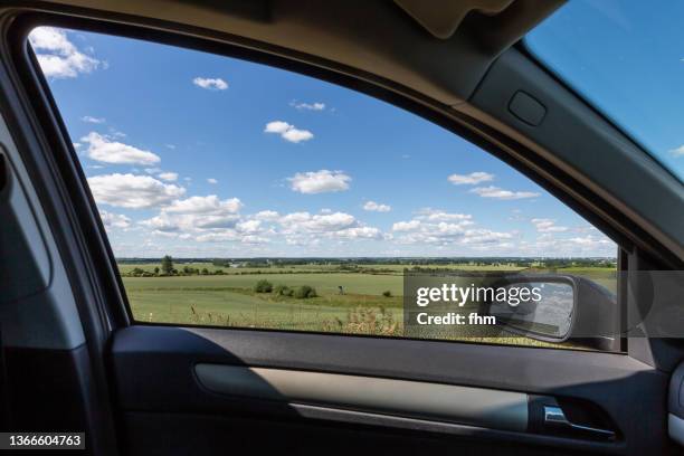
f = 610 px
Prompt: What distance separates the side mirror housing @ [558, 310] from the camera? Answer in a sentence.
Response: From the viewpoint of this photo, the side mirror housing @ [558, 310] is 0.953 m away.

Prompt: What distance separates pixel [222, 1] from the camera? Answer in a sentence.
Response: From the viewpoint of this photo, pixel [222, 1] is 0.810 m away.

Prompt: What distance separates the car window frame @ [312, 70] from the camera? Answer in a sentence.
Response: From the viewpoint of this photo, the car window frame @ [312, 70] is 0.921 m away.

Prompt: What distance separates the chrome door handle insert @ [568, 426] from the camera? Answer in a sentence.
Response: From the viewpoint of this photo, the chrome door handle insert @ [568, 426] is 0.892 m away.

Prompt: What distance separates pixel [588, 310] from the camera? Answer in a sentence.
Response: From the viewpoint of this photo, pixel [588, 310] is 0.923 m away.

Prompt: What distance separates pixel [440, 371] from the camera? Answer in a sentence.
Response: From the viewpoint of this photo, pixel [440, 371] is 0.959 m away.

